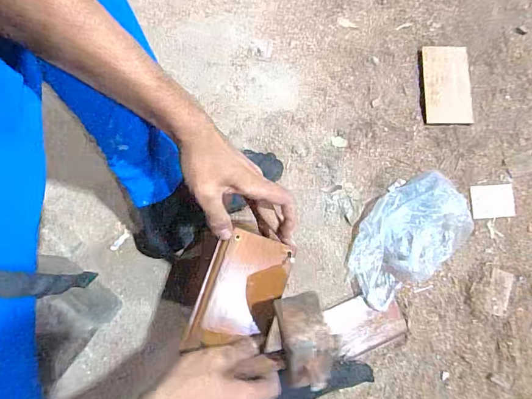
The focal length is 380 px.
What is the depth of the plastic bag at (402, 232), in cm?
59.6
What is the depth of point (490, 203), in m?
0.664
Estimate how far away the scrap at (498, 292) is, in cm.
63.2
